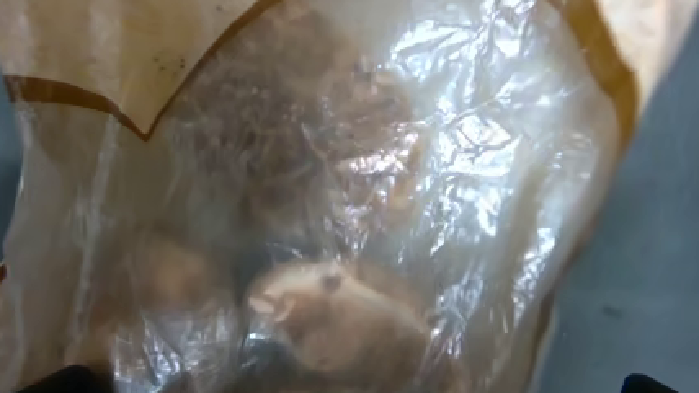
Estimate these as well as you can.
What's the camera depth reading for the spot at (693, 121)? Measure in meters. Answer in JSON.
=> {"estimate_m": 0.111}
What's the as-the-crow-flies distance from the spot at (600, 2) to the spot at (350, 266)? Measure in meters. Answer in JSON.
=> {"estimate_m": 0.069}
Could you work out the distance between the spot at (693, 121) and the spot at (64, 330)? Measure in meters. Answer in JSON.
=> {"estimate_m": 0.131}
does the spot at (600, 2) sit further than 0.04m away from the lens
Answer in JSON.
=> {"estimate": true}
